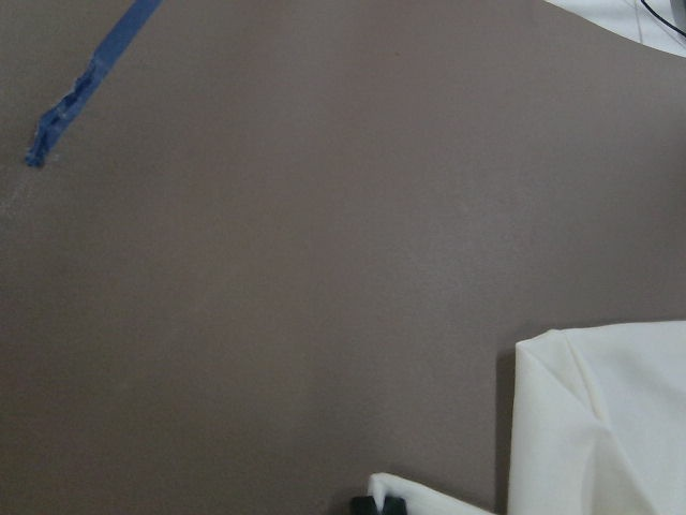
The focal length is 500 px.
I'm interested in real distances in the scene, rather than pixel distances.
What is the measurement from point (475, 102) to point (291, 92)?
0.338 feet

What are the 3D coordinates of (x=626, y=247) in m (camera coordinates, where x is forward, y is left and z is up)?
(0.253, -0.144, 0.007)

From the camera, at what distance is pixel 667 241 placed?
26.4 cm

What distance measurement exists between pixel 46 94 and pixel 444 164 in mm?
174

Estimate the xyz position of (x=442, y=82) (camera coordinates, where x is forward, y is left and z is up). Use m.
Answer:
(0.271, -0.053, 0.097)

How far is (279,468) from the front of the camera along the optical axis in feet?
0.521

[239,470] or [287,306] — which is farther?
[287,306]

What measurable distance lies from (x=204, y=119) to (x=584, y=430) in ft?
0.654

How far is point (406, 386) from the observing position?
18.4cm

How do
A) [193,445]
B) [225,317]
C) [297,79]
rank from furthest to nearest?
[297,79] → [225,317] → [193,445]

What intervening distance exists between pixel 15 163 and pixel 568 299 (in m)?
0.232

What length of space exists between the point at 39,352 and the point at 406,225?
0.145 meters

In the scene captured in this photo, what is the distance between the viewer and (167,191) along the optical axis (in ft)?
0.633

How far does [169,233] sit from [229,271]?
0.027m

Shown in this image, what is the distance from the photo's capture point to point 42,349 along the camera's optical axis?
0.155 metres

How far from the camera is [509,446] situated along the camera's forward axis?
0.185 m

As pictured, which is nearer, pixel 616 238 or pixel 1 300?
pixel 1 300

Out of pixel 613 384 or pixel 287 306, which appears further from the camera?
pixel 613 384

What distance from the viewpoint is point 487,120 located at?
10.50 inches

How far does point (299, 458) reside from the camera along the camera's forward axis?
162mm

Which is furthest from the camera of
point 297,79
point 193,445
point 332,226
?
point 297,79

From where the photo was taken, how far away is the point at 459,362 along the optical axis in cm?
19.5

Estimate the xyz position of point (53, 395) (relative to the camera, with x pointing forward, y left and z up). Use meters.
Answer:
(0.150, 0.088, -0.041)
